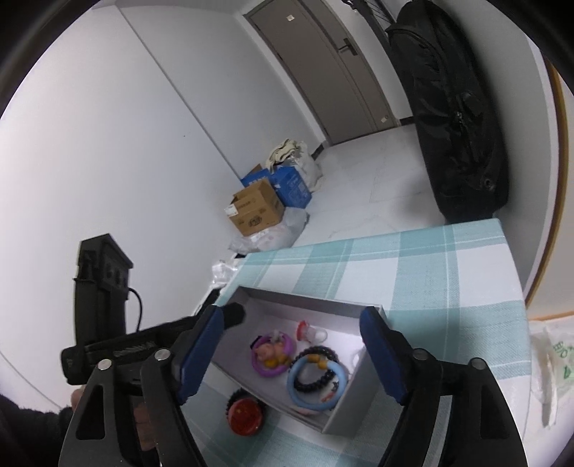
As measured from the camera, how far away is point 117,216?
785 millimetres

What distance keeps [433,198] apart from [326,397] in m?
1.054

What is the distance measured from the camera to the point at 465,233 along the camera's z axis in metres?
0.205

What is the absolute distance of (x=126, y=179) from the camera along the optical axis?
812 mm

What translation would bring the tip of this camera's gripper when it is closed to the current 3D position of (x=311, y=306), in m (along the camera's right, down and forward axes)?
(0.017, 0.017, 0.074)

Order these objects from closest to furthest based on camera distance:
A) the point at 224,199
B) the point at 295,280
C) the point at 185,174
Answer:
the point at 295,280, the point at 185,174, the point at 224,199

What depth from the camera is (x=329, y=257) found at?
0.318 metres

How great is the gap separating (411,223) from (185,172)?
3.883ft

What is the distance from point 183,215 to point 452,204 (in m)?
1.157

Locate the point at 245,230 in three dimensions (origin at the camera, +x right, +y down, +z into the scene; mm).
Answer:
(-267, -110, 1251)

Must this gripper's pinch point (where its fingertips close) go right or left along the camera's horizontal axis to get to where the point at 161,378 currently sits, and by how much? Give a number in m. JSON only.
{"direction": "left", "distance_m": 0.045}

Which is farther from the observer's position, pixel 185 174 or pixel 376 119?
pixel 376 119

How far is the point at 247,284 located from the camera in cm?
37.1

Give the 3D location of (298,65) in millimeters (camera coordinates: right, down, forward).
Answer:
(66, -1948, 1746)

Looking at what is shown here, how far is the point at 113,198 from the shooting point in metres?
0.762

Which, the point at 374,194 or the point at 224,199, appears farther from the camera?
the point at 224,199

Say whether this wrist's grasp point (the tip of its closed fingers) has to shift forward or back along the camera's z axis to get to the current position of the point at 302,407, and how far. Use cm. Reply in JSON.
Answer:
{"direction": "forward", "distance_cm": 2.7}

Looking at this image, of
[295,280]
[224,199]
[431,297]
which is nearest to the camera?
[431,297]

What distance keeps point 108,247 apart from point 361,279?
0.271 m

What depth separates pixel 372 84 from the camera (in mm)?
1646

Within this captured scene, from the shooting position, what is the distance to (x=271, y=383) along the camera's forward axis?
20.2cm

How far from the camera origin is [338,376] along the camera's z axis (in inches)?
6.41

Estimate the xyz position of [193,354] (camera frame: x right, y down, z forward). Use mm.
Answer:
(-39, 41, 73)

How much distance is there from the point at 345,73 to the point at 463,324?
2.412m

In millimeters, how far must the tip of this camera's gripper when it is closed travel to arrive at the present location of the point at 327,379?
96

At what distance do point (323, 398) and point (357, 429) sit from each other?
4.4cm

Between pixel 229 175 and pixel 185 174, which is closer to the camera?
pixel 185 174
